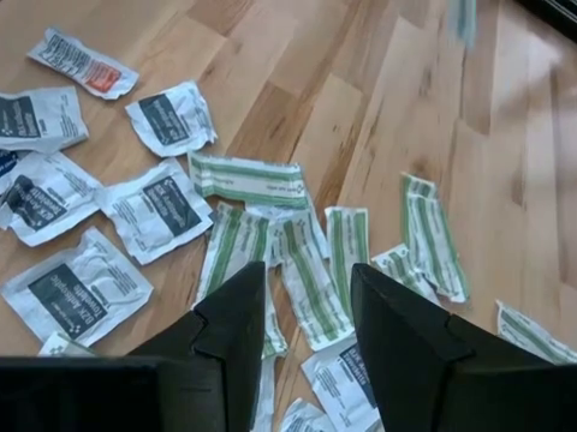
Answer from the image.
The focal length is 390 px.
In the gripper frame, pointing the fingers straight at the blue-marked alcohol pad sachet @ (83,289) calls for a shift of 0.11 m to the left and 0.05 m down.
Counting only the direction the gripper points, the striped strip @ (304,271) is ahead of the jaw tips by 0.13 m.
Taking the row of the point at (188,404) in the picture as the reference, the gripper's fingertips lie above it.
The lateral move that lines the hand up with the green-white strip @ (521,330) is 0.18 m to the right.
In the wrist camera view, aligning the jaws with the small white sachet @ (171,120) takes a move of 0.08 m to the left and 0.03 m up.
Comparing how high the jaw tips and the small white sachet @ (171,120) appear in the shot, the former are lower.
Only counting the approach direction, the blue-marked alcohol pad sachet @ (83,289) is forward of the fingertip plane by 0.08 m.
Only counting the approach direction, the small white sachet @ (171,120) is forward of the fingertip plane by 0.17 m.
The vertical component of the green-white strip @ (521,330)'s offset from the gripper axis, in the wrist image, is 0.13 m down.
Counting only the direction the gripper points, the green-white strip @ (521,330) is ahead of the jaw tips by 0.16 m.
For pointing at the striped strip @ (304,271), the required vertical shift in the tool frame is down.
